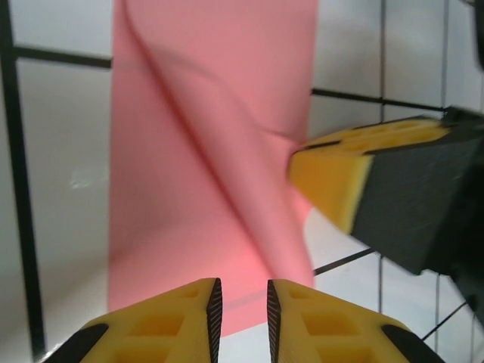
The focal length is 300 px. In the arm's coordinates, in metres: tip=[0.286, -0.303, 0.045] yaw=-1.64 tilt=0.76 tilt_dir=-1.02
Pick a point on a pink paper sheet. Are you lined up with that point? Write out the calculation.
Pink paper sheet: at (212, 75)
Going straight down, the gripper lands at: (190, 263)
Offset right in the picture ≈ 0.010 m
Offset up in the picture ≈ 0.077 m
Picture right, in the arm's axes = (cos(yaw), sin(yaw)) = (cos(-1.64), sin(-1.64)) = (-0.069, -0.998)
Picture up, in the arm's axes = (-sin(yaw), cos(yaw)) = (0.998, -0.069)
Move = offset right × picture right + offset up × picture up = 0.010 × (-0.069, -0.998) + 0.077 × (0.998, -0.069) = (0.076, -0.015) m
New position = tip + move = (0.286, -0.303) + (0.076, -0.015) = (0.362, -0.318) m
Distance to move = √(0.076² + (-0.015)²) = 0.077 m
Lined up (within 0.02 m)? 0.077 ≥ 0.02, so no
